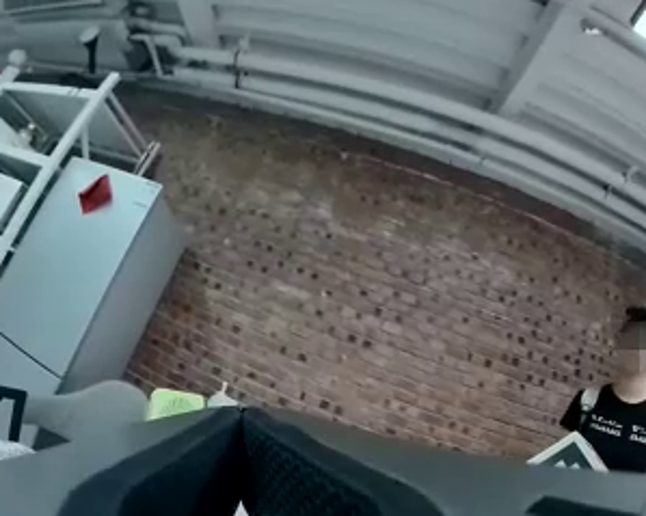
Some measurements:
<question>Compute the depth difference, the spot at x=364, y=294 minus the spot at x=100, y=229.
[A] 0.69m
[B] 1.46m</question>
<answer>[A]</answer>
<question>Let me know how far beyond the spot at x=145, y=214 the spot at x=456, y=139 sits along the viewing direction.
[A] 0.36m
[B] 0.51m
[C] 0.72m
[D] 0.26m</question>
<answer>[C]</answer>
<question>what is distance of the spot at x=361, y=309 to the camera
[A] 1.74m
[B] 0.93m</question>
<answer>[A]</answer>
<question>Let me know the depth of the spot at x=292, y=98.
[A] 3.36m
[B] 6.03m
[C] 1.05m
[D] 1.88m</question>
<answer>[D]</answer>
